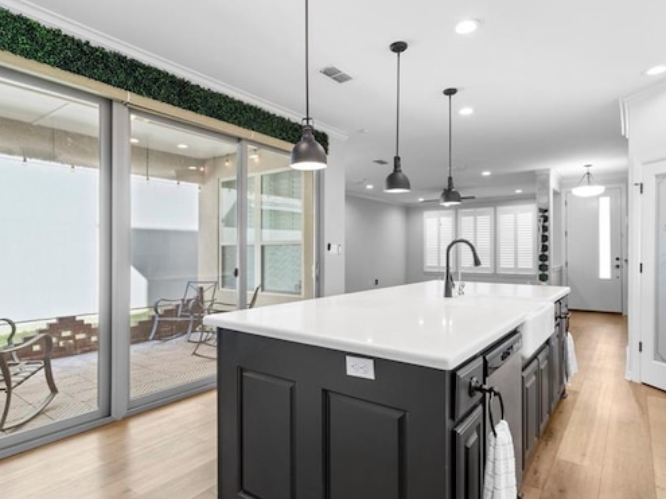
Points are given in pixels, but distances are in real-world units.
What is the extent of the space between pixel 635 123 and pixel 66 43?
4.93 meters

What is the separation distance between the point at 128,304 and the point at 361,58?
8.63 ft

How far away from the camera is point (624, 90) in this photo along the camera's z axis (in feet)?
13.0

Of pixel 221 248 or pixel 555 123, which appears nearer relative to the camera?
pixel 221 248

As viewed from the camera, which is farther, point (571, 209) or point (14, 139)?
point (571, 209)

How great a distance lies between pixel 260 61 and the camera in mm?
3281

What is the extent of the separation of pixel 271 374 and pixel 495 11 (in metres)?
2.58

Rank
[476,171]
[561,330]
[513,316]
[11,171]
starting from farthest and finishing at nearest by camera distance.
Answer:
1. [476,171]
2. [561,330]
3. [11,171]
4. [513,316]

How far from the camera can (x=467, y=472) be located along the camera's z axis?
4.58ft

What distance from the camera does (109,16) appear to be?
2.63 m

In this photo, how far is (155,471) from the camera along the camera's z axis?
2.24 metres

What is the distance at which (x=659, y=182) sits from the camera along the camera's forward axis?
12.7 ft

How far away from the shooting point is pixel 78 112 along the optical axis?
285cm

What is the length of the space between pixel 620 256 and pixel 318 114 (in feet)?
23.8

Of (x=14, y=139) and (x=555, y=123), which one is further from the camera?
(x=555, y=123)

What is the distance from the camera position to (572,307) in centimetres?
893

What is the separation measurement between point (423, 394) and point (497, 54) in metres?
2.90

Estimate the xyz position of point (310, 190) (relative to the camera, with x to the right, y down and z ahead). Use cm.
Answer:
(-28, -70, 483)

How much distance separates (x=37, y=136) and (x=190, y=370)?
85.9 inches

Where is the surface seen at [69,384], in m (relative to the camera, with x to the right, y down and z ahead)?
(-1.87, 0.96, 2.78)

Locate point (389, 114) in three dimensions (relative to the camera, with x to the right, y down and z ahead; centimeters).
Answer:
(62, -149, 459)

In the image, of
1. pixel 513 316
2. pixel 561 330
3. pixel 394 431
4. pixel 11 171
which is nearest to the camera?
pixel 394 431

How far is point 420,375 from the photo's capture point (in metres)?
1.32
